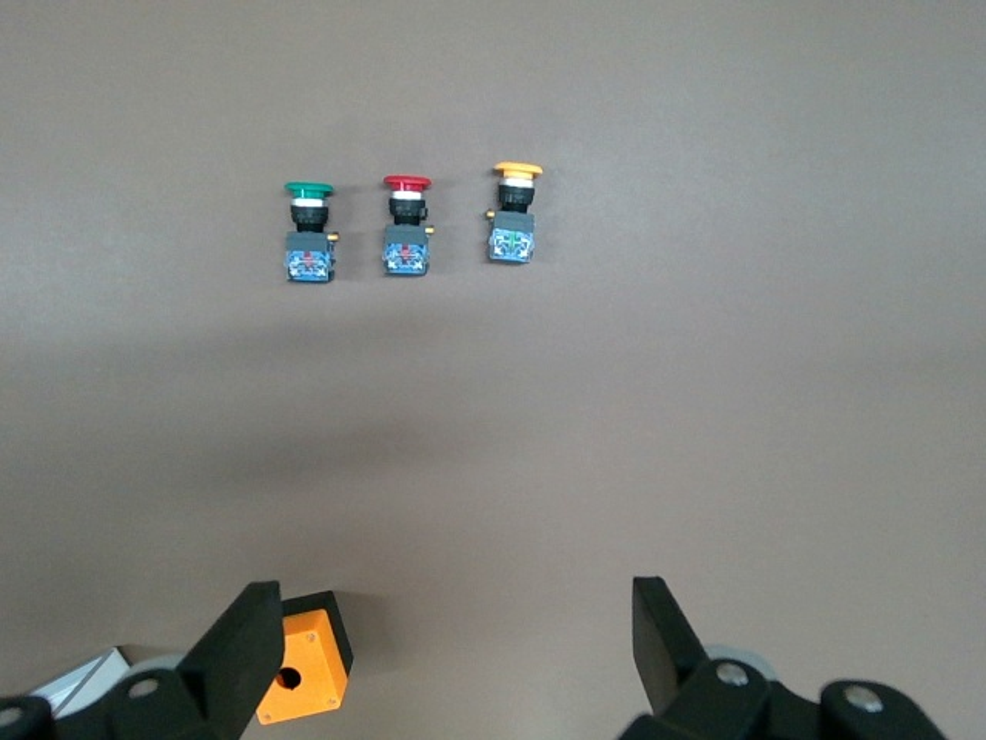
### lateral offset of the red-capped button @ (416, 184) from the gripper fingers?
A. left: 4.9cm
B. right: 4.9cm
A

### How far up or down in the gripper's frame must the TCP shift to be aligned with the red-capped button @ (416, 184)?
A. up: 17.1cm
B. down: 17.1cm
A

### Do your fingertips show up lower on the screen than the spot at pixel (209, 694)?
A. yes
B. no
B

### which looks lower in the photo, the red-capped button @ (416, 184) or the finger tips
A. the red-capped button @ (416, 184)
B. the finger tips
B

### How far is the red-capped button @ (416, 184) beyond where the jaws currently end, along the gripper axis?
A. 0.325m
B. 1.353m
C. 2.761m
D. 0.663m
A

